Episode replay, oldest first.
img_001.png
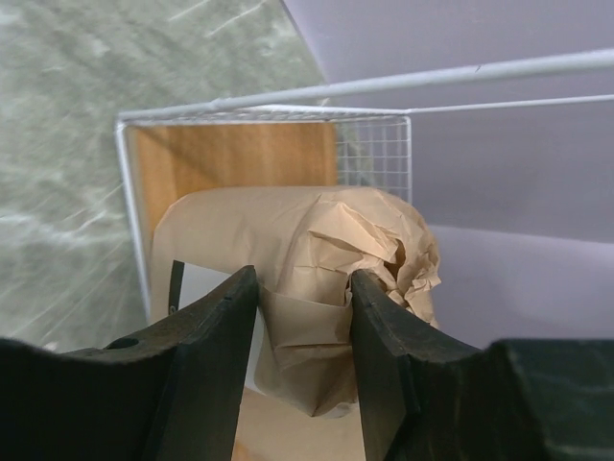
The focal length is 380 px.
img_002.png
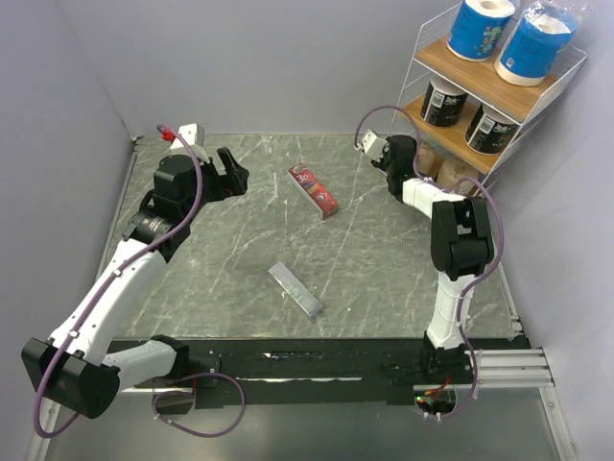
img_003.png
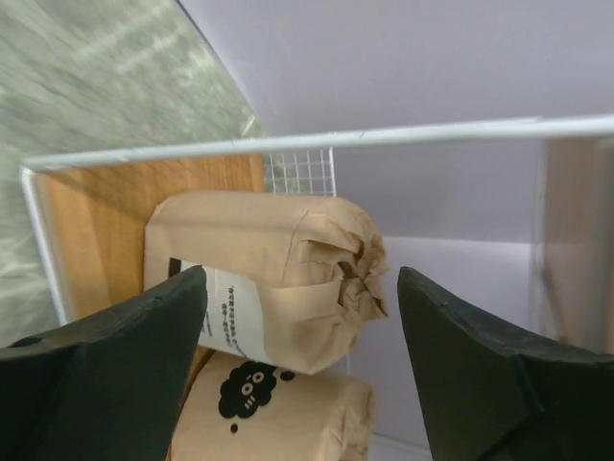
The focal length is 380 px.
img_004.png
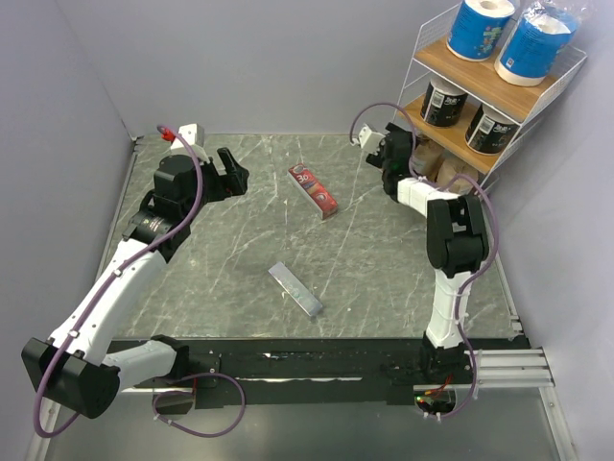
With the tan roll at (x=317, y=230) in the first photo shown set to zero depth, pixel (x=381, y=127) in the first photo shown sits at 23 centimetres.
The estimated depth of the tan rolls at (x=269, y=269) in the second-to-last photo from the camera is 18 centimetres.
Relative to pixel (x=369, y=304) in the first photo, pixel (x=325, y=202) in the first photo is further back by 4 centimetres.
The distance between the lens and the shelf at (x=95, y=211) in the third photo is 21 centimetres.
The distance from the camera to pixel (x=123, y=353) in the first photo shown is 6 centimetres.
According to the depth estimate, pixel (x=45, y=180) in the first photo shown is 17 centimetres from the camera.
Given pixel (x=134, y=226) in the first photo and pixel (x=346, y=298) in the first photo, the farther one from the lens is pixel (x=134, y=226) in the first photo.
